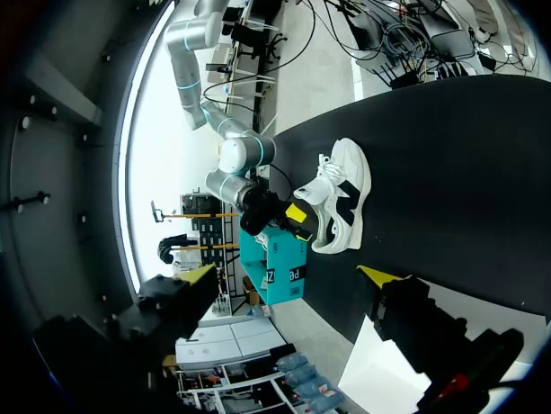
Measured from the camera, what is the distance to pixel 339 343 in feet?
4.949

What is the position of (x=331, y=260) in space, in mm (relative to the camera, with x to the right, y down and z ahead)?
(173, 168, 559)

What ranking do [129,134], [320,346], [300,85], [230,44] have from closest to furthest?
[320,346] → [300,85] → [129,134] → [230,44]

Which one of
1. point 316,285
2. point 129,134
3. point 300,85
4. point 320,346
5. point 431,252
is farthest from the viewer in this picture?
point 129,134

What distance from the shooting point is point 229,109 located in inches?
101.12

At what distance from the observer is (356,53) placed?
0.775m

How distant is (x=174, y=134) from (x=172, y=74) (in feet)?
4.190

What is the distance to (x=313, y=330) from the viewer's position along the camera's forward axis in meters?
1.950

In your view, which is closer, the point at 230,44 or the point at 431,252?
the point at 431,252

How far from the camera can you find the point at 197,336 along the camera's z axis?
254.7 cm

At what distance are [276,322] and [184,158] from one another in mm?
3320

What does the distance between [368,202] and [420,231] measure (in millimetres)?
156

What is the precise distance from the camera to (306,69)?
1887mm

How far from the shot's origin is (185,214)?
2.576 metres

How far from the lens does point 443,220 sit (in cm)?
24.3

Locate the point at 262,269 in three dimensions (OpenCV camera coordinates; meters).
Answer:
(-0.067, 0.324, 0.947)

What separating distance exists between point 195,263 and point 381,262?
3586 mm

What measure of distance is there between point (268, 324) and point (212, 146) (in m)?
3.411

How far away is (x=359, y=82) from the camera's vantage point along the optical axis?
1190 millimetres

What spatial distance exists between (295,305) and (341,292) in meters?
2.143

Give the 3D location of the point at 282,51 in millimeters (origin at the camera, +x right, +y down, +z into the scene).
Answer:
(87, -2610, 2404)

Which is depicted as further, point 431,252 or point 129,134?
point 129,134

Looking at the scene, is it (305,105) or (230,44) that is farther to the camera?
(230,44)
